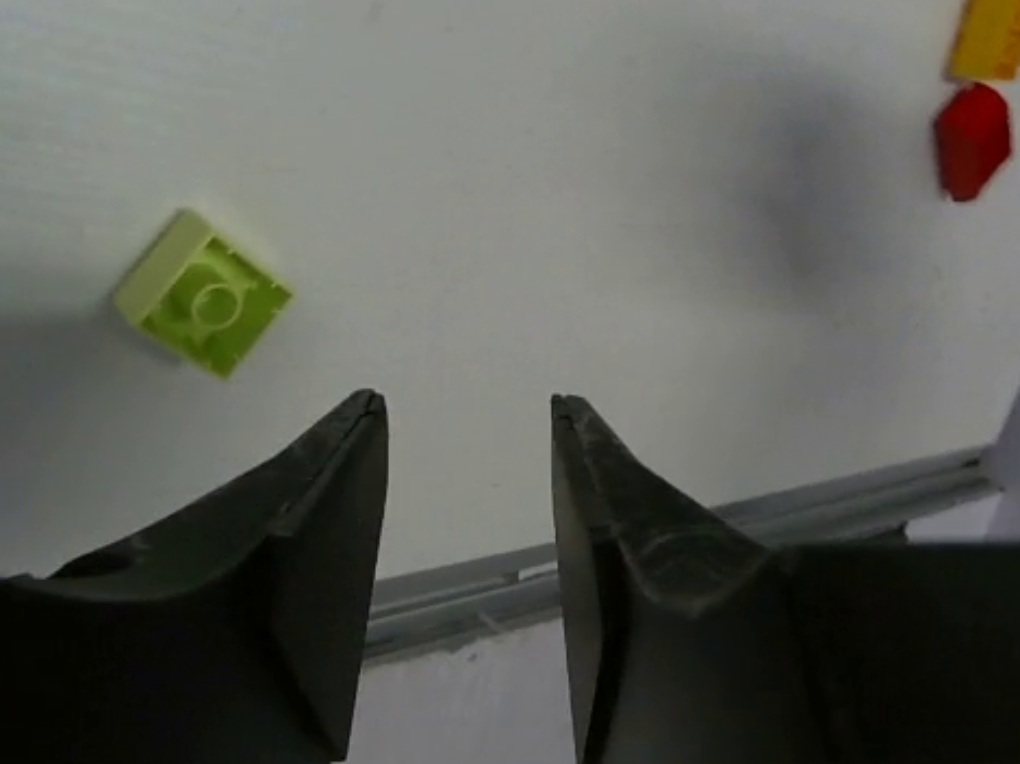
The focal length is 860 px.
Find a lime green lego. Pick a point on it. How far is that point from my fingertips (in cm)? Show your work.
Where the fingertips would meet: at (467, 414), depth ≈ 14.9 cm
Lime green lego: at (198, 294), depth ≈ 21.7 cm
Ahead = object depth − fingertip depth = 21.7 − 14.9 = 6.8 cm
Right of the fingertips ≈ -7.1 cm
Down from the fingertips ≈ -2.3 cm
Distance = √(ahead² + right² + down²) = √(6.8² + (-7.1)² + (-2.3)²) = 10.1 cm
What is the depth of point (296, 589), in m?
0.09
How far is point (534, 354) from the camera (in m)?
0.33
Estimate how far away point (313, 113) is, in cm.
23.9
